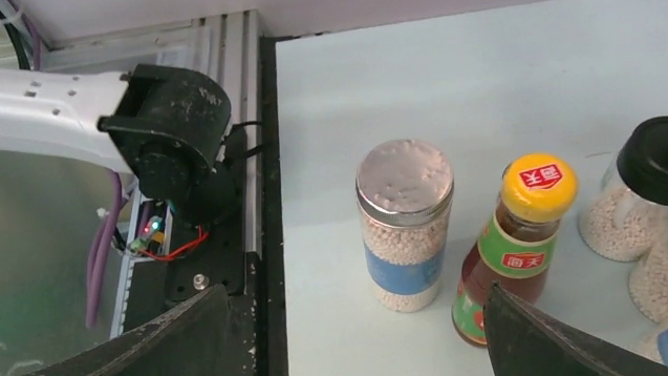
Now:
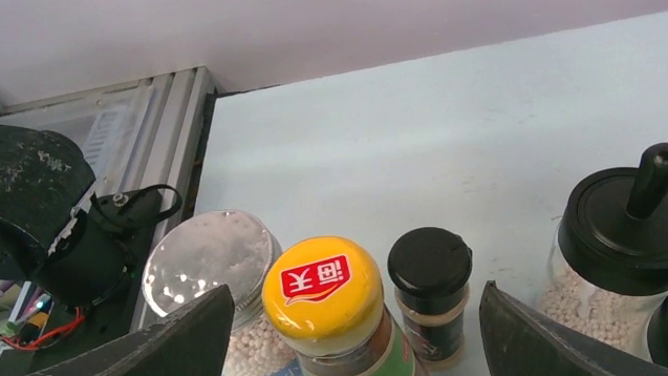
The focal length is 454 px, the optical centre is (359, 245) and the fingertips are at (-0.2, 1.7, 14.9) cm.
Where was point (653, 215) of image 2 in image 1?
out of view
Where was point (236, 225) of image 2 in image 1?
[420, 150]
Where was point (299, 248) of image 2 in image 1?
[524, 161]
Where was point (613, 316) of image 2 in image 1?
[650, 222]
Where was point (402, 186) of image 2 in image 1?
[460, 126]
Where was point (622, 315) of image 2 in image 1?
[657, 221]
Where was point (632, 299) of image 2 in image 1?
out of view
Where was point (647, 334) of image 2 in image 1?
out of view
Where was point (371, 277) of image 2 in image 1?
[573, 177]
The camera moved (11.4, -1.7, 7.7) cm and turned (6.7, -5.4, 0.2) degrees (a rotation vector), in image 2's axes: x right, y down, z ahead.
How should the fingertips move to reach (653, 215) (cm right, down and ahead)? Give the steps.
Same point in image 1: out of view, so can't triangulate
Depth ≈ 20.5 cm
Right of the camera ≈ 13.5 cm
Down from the camera ≈ -1.4 cm
Offset = (right, down, depth) - fingertips = (13.5, -1.4, 20.5) - (-0.2, 1.7, 14.9) = (13.7, -3.1, 5.6) cm
Between the fingers? no
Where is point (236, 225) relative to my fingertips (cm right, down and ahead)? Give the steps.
Same point in image 1: (420, 150)
Lens distortion: small
With the camera's turn undone = (420, 150) rotated by (-6.7, 5.4, -0.2) degrees = (463, 203)
Parallax in x = 463 - 236 = 227 px
Pixels from centre = 463 - 359 = 104 px
Depth = (focal length · move right - pixels from centre · move ahead) / parallax = (454 · 11.4 - 104 · 7.7) / 227 = (5175.6 - 800.8) / 227 = 4374.8 / 227 = 19.3 cm
Right of the camera = (x - centre x) · depth / focal length = (236 - 359) · 19.3 / 454 = -5.2 cm
Down from the camera = (y - centre y) · depth / focal length = (225 - 245) · 19.3 / 454 = -0.9 cm
Offset = (right, down, depth) - fingertips = (-5.2, -0.9, 19.3) - (-0.2, 1.7, 14.9) = (-5.0, -2.6, 4.4) cm
Between the fingers? no
